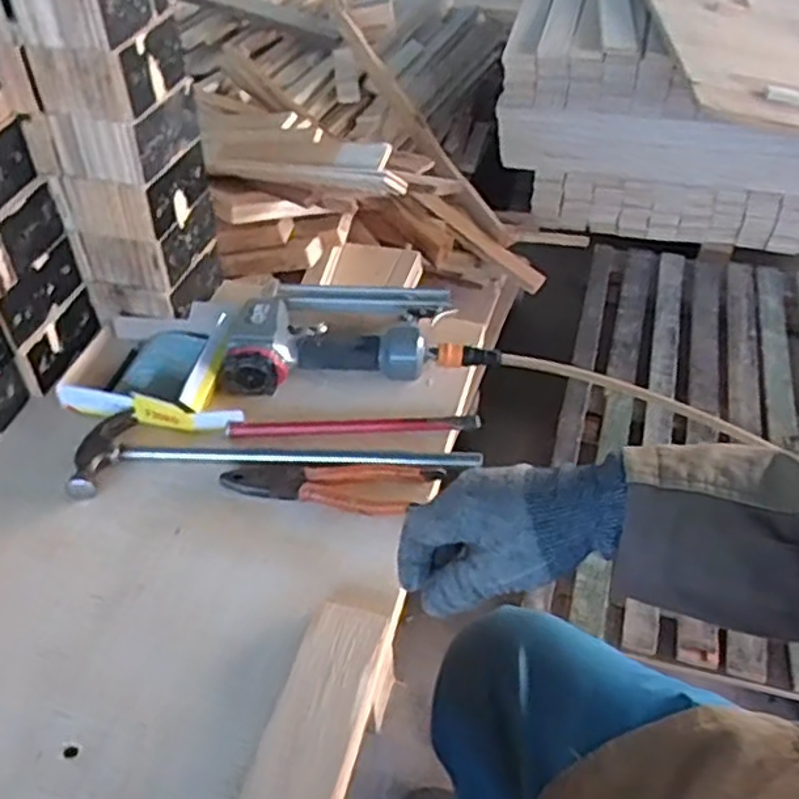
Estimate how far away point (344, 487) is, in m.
0.671
